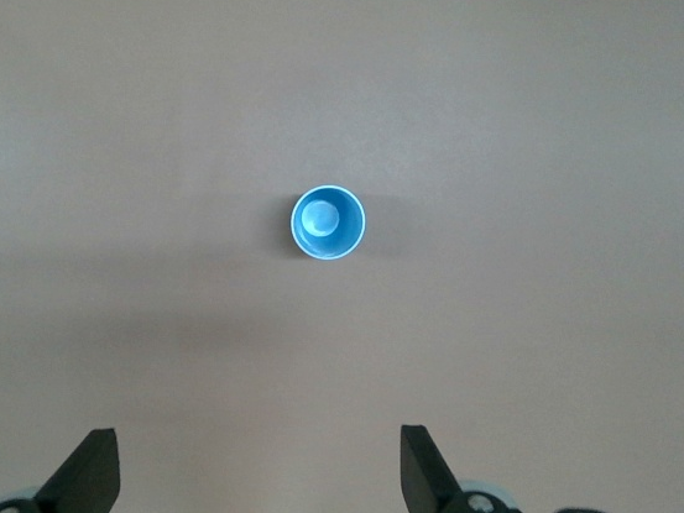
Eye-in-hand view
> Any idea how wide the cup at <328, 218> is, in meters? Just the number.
0.089
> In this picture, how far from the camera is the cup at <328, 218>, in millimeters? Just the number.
599
